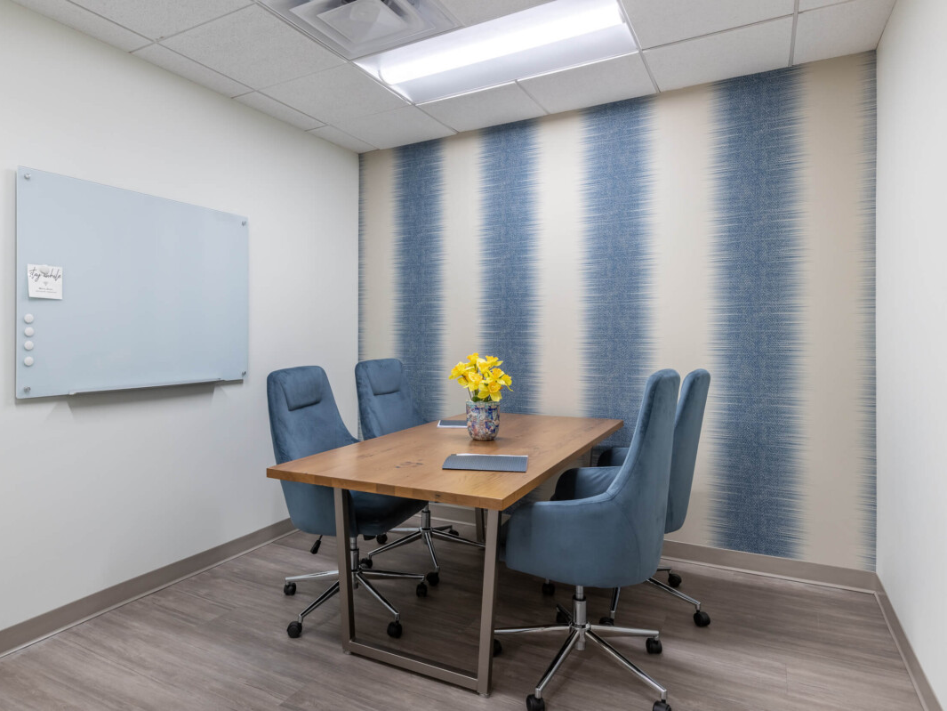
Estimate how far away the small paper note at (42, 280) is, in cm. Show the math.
Opposite edges: (45, 264), (45, 299)
Real size ≈ 14.3 cm
Size in pixels = 299 - 264 = 35 px
Focal length ≈ 600 px
Depth = focal length · real size / size in pixels = 600 · 14.3 / 35 = 245.1 cm
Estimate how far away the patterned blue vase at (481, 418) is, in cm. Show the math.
Opposite edges: (482, 401), (482, 441)
Real size ≈ 18.9 cm
Size in pixels = 441 - 401 = 40 px
Depth = focal length · real size / size in pixels = 600 · 18.9 / 40 = 283.5 cm
